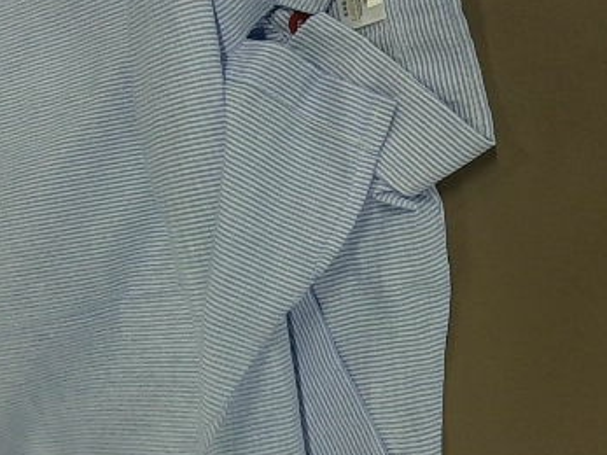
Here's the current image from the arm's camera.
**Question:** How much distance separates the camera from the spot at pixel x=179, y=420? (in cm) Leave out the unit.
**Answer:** 44.5

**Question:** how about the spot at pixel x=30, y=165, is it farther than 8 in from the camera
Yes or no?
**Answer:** Yes

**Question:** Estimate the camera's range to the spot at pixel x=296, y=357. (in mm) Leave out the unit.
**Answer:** 416

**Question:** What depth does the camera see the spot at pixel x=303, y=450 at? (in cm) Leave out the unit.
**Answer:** 41.5

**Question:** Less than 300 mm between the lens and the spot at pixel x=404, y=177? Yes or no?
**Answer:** No

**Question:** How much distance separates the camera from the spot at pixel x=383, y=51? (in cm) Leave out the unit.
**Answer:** 37.9

